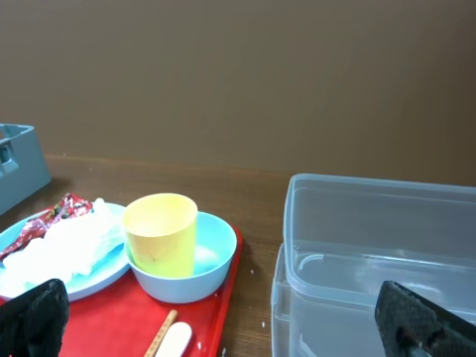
Question: side-to-side offset of the light blue bowl located at column 178, row 291 from fingertips
Answer: Left: 4.4 centimeters.

Question: Determine the axial distance between the fingertips and the yellow cup.
Answer: 22.5 centimeters.

Question: Distance between end-effector fingertips and the pale blue plate located at column 111, row 267?
Answer: 30.6 centimeters.

